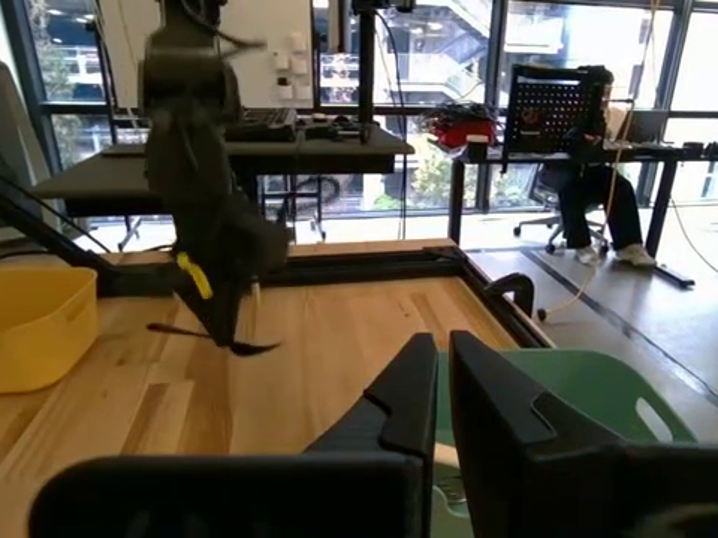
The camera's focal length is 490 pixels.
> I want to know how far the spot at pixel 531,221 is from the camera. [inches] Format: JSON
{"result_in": 138.4}
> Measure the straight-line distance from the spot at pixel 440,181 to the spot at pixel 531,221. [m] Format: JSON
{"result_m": 0.741}
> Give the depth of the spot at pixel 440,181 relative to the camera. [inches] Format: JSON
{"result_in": 138.8}
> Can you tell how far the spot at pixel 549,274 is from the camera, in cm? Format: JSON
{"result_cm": 301.5}
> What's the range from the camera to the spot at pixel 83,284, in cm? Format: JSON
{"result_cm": 58.3}
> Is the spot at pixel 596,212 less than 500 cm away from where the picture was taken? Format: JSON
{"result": true}
